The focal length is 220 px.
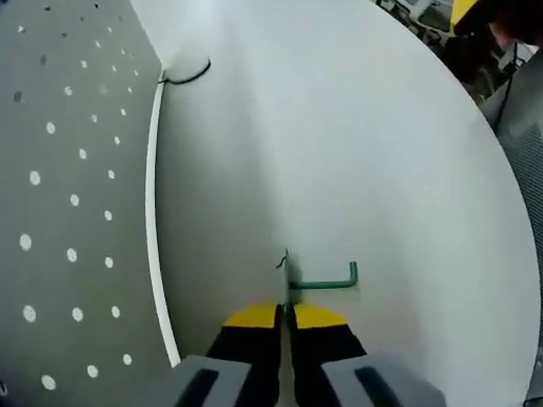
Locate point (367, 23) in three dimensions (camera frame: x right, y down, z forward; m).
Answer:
(0.135, -0.258, 0.216)

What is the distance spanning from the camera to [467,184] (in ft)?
0.434

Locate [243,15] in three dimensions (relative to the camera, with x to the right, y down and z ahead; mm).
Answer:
(-47, -281, 241)

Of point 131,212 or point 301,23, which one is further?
point 301,23

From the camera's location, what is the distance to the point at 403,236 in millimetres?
128

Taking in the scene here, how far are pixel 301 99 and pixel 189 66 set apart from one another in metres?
0.140

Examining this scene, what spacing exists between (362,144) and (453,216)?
0.303ft

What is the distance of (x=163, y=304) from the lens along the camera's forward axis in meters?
0.126

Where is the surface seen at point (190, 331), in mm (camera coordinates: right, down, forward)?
(-54, 84, 121)

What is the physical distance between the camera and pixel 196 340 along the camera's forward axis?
0.391ft

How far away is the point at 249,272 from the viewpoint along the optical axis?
13.1 centimetres

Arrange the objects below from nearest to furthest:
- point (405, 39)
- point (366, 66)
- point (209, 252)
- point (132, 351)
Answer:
1. point (132, 351)
2. point (209, 252)
3. point (366, 66)
4. point (405, 39)

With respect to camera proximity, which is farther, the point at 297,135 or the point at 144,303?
the point at 297,135

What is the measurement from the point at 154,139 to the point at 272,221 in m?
0.127

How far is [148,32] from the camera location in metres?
0.270

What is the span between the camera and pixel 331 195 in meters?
0.142

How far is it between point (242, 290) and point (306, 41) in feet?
0.838

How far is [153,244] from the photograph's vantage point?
0.457 ft

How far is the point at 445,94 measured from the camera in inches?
6.48

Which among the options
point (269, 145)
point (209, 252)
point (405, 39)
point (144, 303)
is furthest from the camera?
point (405, 39)

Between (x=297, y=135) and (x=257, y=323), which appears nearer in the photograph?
(x=257, y=323)

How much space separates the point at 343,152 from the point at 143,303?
6.60 inches

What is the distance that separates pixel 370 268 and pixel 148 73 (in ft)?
0.824
